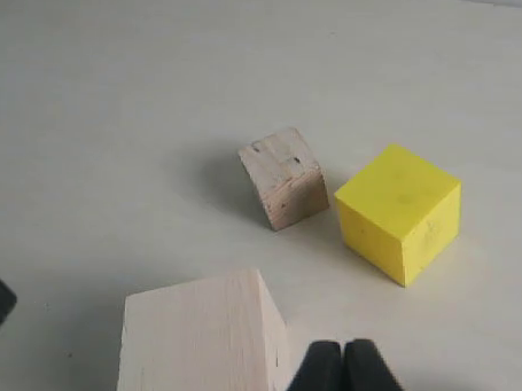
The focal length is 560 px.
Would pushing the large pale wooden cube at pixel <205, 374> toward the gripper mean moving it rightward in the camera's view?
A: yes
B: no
A
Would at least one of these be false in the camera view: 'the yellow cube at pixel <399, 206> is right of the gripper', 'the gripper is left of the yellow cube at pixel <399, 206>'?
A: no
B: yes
A
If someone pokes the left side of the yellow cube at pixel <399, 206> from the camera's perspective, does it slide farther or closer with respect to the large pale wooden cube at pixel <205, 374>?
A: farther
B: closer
A
